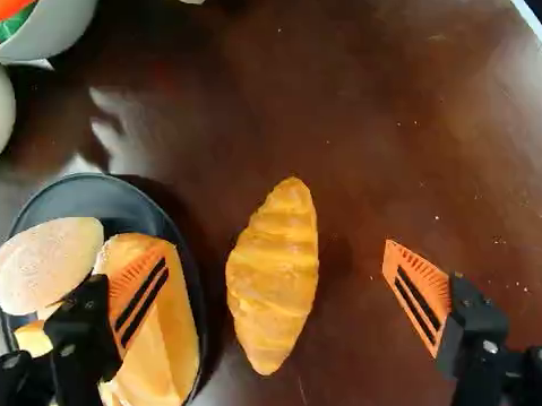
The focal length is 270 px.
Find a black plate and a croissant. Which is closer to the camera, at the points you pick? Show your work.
Black plate: at (123, 208), depth ≈ 25.5 cm
Croissant: at (272, 267), depth ≈ 17.6 cm
Comparison: 17.6 < 25.5
Closer to the camera: croissant
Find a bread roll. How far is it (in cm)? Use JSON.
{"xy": [48, 259], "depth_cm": 22.2}
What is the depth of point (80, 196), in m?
0.27
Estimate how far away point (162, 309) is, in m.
0.20
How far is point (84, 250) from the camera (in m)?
0.24
